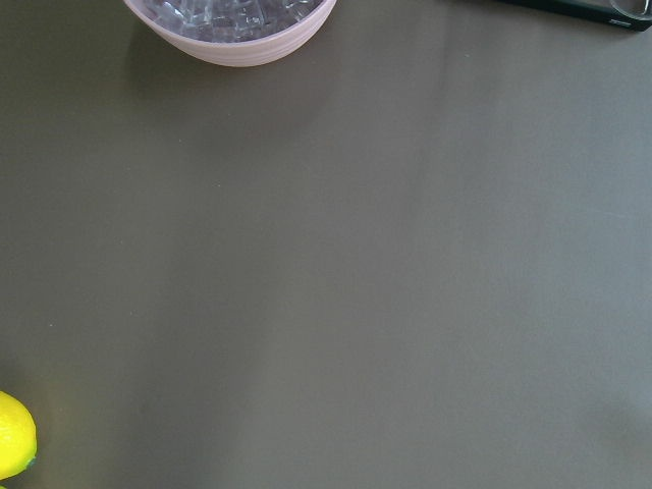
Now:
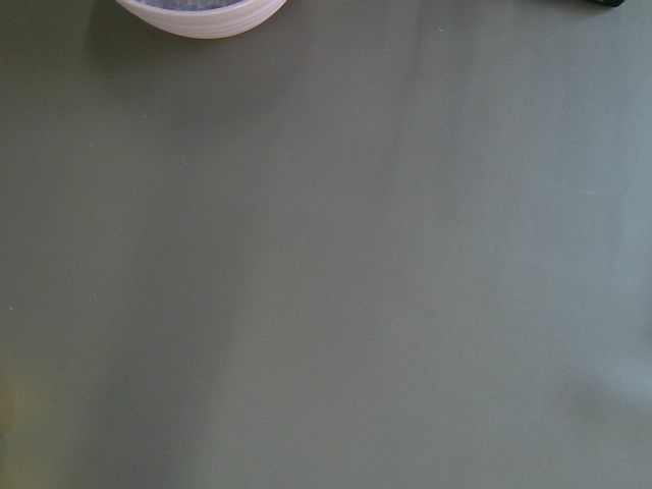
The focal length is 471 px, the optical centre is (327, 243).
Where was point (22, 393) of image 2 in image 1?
[59, 408]
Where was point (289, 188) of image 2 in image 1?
[318, 211]
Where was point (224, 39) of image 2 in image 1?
[256, 66]
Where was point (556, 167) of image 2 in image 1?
[584, 190]
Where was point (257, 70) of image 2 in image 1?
[287, 96]
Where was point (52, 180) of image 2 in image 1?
[91, 202]
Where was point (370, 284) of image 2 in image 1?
[397, 306]
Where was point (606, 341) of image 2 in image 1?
[638, 366]
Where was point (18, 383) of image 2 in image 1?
[56, 398]
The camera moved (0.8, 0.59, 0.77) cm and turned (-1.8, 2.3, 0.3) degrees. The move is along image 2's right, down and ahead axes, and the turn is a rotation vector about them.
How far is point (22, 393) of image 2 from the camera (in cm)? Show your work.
Match in image 1: (59, 408)
Lens distortion: small
Corrected for the turn = (59, 408) rotated by (1.8, -2.3, -0.3) degrees = (37, 397)
Parallax in x = 37 − 22 = 15 px
Pixels from centre = 37 − 327 = -290 px
Depth = (focal length × move right − pixels from centre × move ahead) ÷ parallax = (471 × 0.8 − (-290) × 0.77) ÷ 15 = (376.8 − (-223.3)) ÷ 15 = 600.1 ÷ 15 = 40.0 cm
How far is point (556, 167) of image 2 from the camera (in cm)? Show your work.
Match in image 1: (584, 190)
Lens distortion: small
Corrected for the turn = (584, 190) rotated by (1.8, -2.3, -0.3) degrees = (561, 175)
Parallax in y = 175 − 167 = 8 px, too small to triangulate
Depth ≈ 43.1 cm
